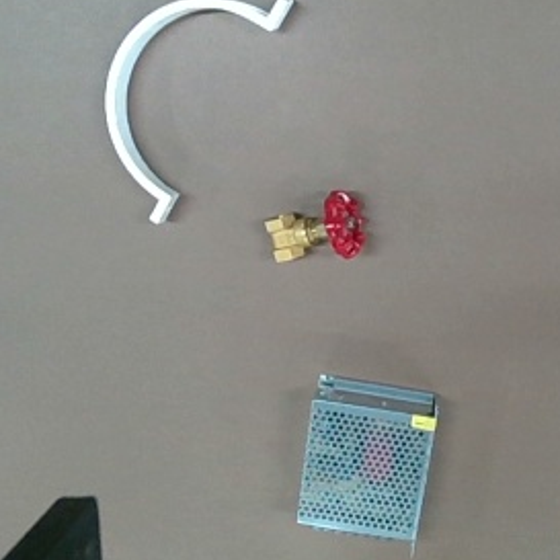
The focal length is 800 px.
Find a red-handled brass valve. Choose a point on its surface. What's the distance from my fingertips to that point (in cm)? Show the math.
Where the fingertips would meet: pixel (334, 544), depth ≈ 16.4 cm
Red-handled brass valve: pixel (298, 234), depth ≈ 61.2 cm
Ahead = object depth − fingertip depth = 61.2 − 16.4 = 44.8 cm
Right of the fingertips ≈ -5.5 cm
Down from the fingertips ≈ -7.0 cm
Distance = √(ahead² + right² + down²) = √(44.8² + (-5.5)² + (-7.0)²) = 45.7 cm
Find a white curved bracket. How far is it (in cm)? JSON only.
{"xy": [124, 62], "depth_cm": 59.9}
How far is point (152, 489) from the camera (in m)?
0.687
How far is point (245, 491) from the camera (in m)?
0.683
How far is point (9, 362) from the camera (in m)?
0.671
